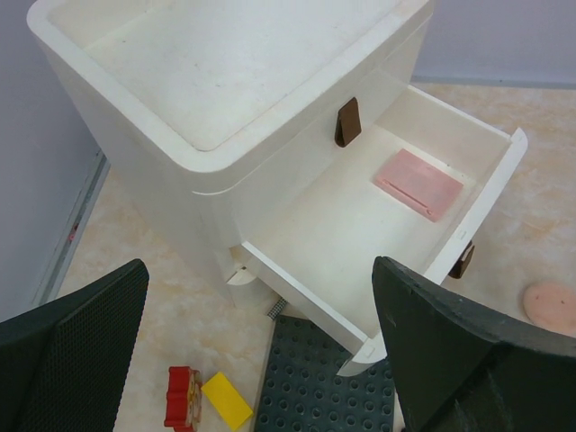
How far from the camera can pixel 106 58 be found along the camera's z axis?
11.31 inches

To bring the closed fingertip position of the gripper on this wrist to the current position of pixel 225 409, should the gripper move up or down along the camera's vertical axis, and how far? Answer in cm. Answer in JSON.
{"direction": "down", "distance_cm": 16.2}

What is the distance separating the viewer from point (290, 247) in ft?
1.229

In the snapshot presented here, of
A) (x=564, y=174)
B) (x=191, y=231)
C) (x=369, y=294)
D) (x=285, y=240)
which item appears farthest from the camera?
(x=564, y=174)

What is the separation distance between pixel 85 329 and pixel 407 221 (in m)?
0.346

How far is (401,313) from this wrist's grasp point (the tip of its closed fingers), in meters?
0.055

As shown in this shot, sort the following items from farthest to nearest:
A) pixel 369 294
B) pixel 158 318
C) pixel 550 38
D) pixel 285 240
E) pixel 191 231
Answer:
pixel 550 38, pixel 158 318, pixel 285 240, pixel 369 294, pixel 191 231

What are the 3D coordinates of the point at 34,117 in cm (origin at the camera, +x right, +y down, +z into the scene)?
(-31.8, -12.4, 46.1)

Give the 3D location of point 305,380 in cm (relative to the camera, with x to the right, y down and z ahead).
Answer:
(1.7, 16.3, 38.7)

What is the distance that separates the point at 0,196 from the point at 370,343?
42.6 centimetres

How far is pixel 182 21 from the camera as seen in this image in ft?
1.018

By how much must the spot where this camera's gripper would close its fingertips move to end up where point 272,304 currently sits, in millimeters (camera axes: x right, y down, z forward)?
(-7, 80, 287)

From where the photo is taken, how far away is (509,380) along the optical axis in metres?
0.071

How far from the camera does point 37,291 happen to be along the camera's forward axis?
0.487 meters

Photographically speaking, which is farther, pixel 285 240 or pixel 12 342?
pixel 285 240

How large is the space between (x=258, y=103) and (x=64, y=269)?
0.391 metres

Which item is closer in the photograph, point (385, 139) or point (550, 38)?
point (385, 139)

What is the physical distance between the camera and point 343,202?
401 millimetres

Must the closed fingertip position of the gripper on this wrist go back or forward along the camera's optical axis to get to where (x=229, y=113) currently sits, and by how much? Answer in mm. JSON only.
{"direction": "forward", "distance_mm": 107}

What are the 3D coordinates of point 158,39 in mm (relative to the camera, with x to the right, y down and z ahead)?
(-102, -140, 299)

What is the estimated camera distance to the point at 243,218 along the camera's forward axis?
28.2cm

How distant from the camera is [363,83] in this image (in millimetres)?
297

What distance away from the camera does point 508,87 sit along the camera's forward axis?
0.613 m

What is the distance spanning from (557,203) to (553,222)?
30 millimetres

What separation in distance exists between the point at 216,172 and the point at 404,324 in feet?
0.462

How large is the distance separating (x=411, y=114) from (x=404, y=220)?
114 mm

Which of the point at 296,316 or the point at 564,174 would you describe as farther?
the point at 564,174
